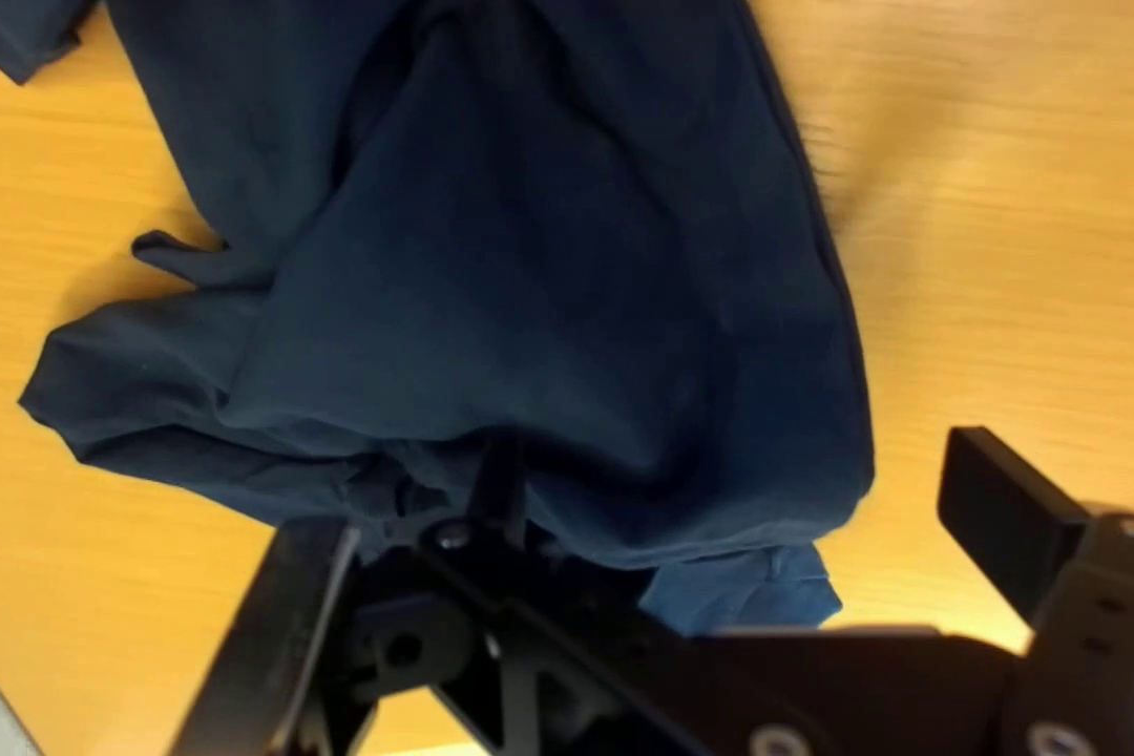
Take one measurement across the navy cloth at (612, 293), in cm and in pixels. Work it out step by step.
Physical size ~ 16.6 cm
Edge pixels: (196, 202), (859, 348)
Size in pixels = sqrt((859 - 196)**2 + (348 - 202)**2) = 679 px
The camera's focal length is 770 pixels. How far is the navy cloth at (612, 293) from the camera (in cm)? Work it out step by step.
Depth = focal length * physical size / size in pixels = 770 * 16.6 / 679 = 18.8 cm
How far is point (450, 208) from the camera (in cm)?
17.5
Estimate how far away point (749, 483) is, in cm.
19.8
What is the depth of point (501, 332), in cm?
18.2
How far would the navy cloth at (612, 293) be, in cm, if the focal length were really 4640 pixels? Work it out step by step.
Depth = focal length * physical size / size in pixels = 4640 * 16.6 / 679 = 113.4 cm
